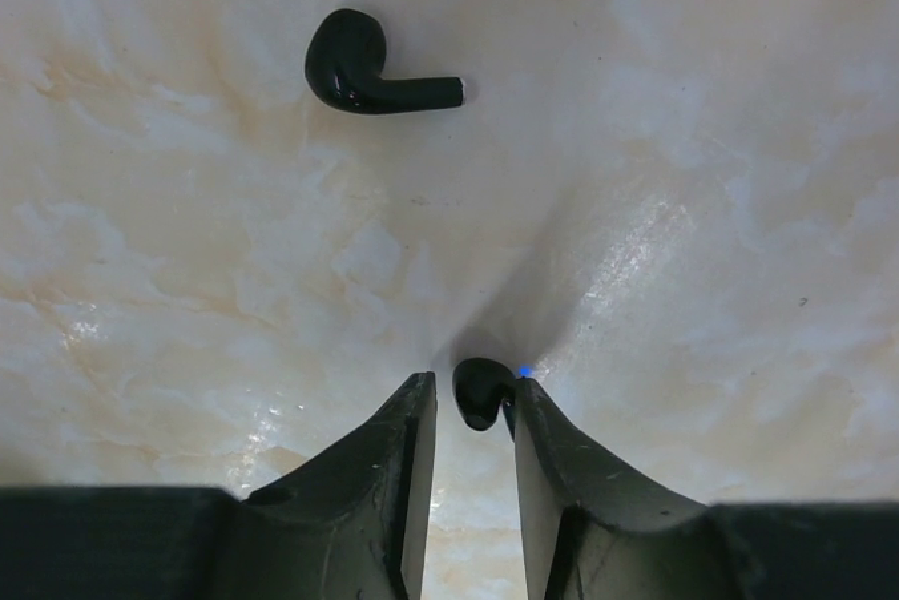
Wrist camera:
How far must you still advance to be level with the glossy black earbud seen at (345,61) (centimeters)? 2.6 centimeters
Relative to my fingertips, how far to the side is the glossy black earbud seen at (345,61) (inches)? left by 0.9 inches
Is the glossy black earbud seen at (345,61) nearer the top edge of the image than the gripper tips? yes
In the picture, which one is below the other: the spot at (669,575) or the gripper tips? the spot at (669,575)
